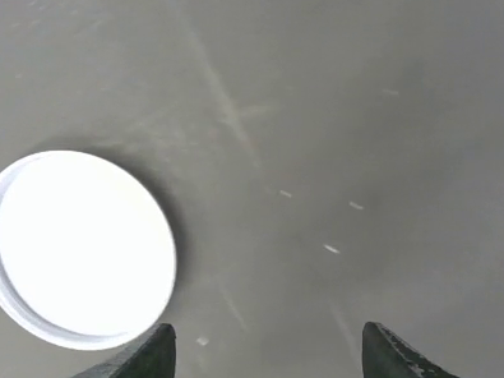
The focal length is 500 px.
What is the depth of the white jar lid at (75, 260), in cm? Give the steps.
Actual span ≈ 8.7 cm
Endpoints: (75, 152), (75, 347)
Span in pixels = 347 - 152 = 195 px
Distance from the camera = focal length * actual span / span in pixels = 500 * 8.7 / 195 = 22.3 cm
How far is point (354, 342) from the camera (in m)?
0.22
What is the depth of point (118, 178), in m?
0.20
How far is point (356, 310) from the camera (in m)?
0.22
